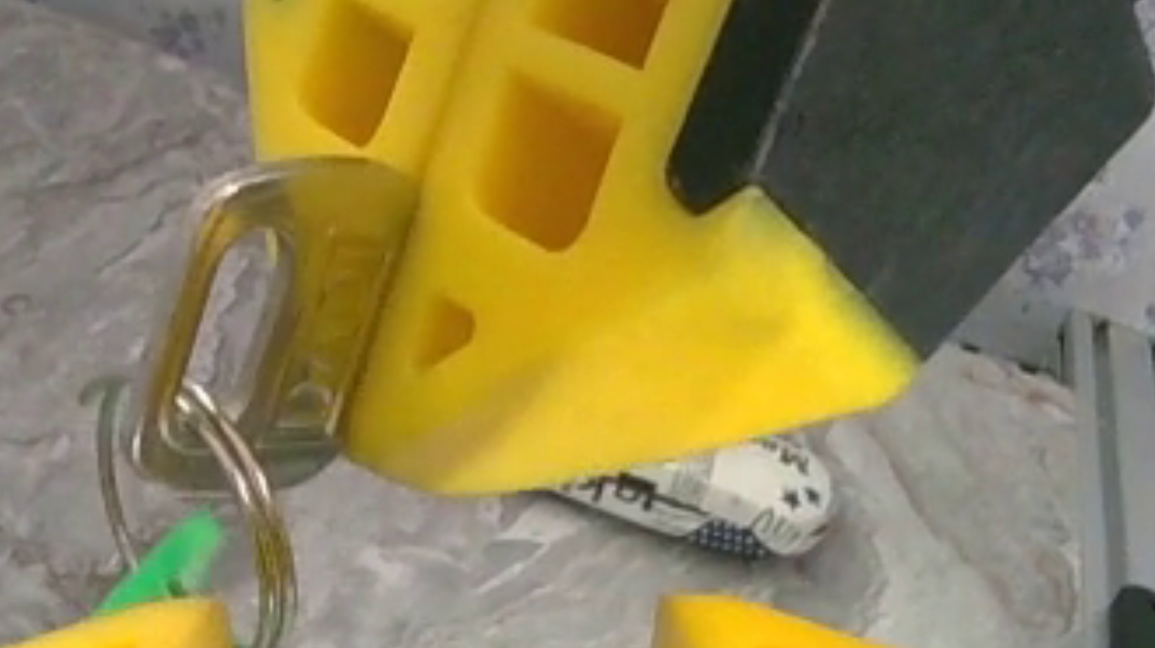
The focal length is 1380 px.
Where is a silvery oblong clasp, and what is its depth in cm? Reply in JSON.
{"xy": [330, 215], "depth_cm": 9.3}
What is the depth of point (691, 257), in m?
0.081
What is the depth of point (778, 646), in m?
0.081
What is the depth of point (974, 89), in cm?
9.2
